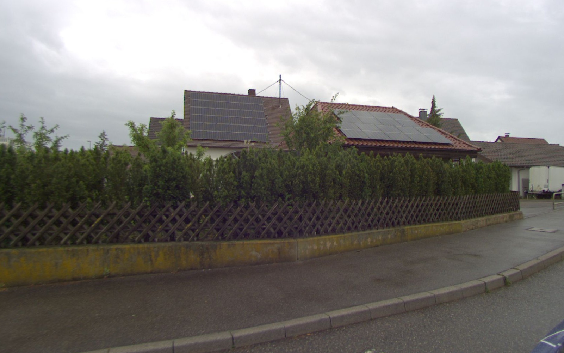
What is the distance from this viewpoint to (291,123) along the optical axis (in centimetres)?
1110

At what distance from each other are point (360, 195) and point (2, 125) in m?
9.72

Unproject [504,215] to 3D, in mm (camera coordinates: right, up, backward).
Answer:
(6470, -1097, -10406)

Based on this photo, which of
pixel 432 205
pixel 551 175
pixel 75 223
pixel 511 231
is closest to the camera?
pixel 75 223

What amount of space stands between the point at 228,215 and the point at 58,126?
6.34 metres

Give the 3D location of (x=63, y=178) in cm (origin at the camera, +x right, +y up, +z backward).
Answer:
(-306, -3, -480)

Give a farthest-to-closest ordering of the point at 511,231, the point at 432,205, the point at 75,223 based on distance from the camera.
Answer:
the point at 511,231 > the point at 432,205 > the point at 75,223

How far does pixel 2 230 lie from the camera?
4.39 m

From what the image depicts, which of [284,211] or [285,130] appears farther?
[285,130]

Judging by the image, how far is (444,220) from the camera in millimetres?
8261

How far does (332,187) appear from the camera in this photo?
22.7 ft

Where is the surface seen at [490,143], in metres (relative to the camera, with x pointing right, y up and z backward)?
(19.37, 3.00, -33.11)

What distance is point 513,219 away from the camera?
36.0 ft

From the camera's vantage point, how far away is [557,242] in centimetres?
730

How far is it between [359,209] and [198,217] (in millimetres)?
2966

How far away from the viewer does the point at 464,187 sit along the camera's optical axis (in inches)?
374

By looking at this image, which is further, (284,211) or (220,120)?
(220,120)

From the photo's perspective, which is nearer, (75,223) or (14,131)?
(75,223)

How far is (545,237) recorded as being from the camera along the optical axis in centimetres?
781

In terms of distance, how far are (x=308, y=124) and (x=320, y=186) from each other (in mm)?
3860

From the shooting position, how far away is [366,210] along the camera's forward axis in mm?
7052

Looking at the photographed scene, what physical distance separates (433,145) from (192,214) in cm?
1285

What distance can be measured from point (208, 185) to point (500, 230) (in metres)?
8.11
